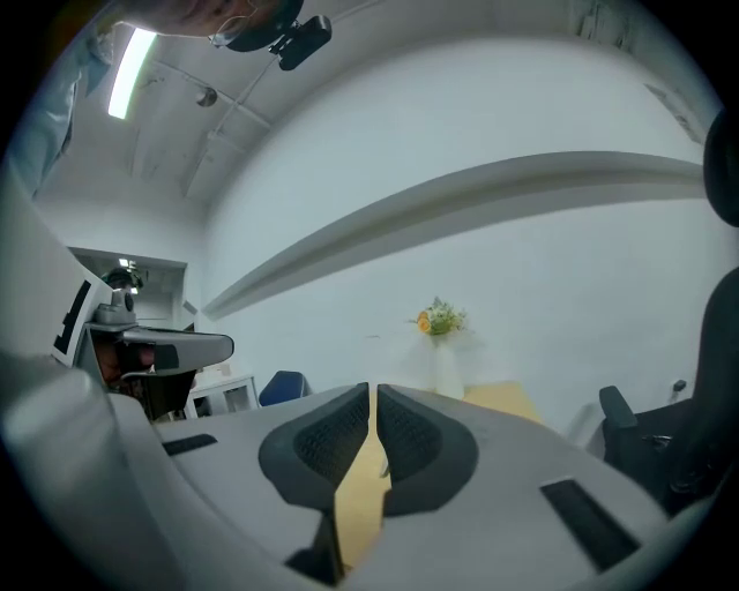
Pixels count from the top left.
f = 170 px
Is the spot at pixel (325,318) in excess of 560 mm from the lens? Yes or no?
Yes.
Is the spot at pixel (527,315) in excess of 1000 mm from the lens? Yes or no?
No.
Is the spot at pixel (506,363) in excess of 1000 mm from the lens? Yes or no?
No.
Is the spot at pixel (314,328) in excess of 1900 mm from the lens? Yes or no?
No.
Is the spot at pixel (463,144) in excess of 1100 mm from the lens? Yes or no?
No.
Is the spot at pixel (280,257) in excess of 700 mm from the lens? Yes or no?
Yes.
